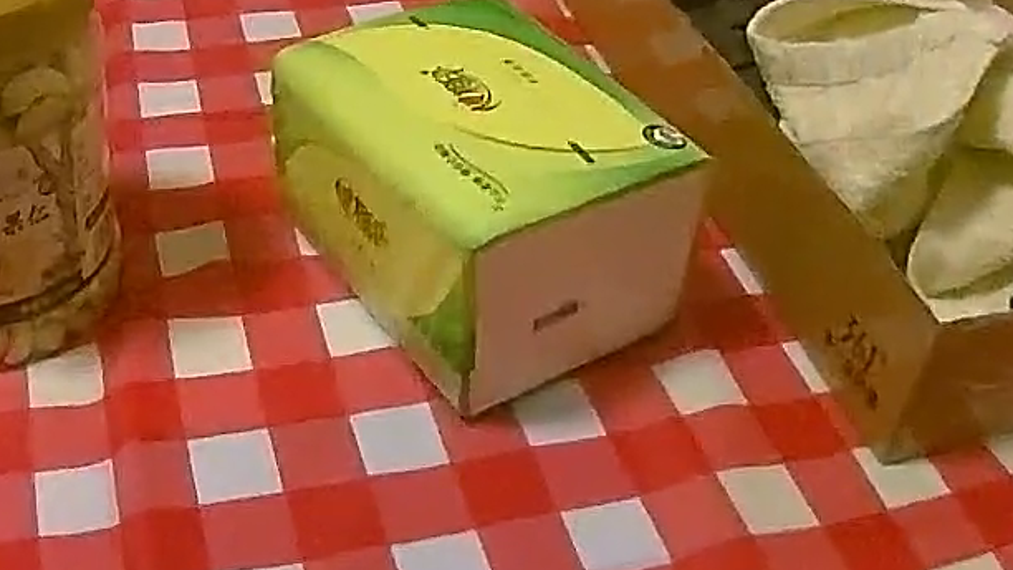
What's the actual width across the green tissue pack?
14.6 centimetres
If I'm looking through this camera, how far away is the green tissue pack?
36.1 centimetres
